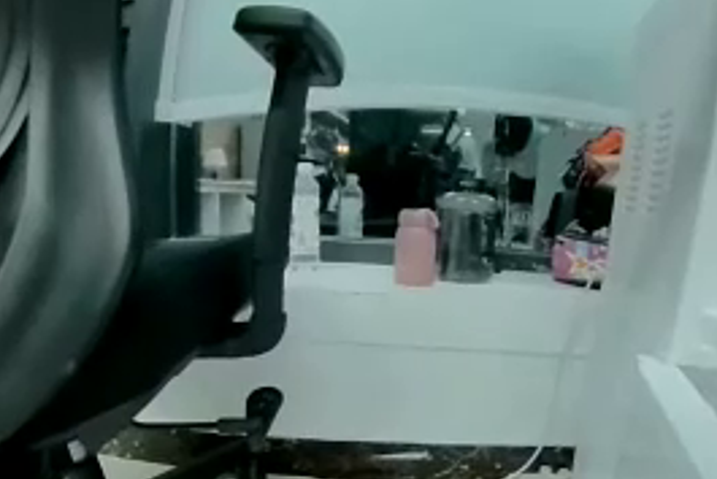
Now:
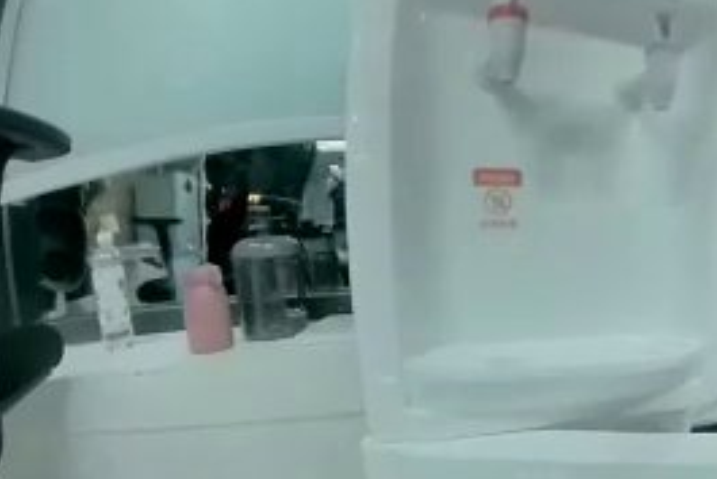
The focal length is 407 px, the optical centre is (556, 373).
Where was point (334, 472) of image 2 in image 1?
[516, 401]
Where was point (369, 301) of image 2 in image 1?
[696, 271]
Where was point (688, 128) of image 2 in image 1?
out of view
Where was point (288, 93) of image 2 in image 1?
[483, 66]
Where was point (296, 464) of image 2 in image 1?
[486, 390]
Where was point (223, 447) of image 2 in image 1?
[424, 368]
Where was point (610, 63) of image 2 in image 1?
out of view
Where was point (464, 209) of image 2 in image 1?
out of view
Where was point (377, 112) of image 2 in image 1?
out of view
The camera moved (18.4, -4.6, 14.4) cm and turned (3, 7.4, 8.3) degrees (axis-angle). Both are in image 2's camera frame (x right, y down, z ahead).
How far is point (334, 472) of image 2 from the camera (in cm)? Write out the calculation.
In image 1: (516, 401)
Lens distortion: too large to triangulate
Depth by eye ≈ 57.4 cm
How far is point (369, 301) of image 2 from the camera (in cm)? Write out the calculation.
In image 1: (696, 271)
Lens distortion: too large to triangulate
Depth by eye ≈ 23.8 cm
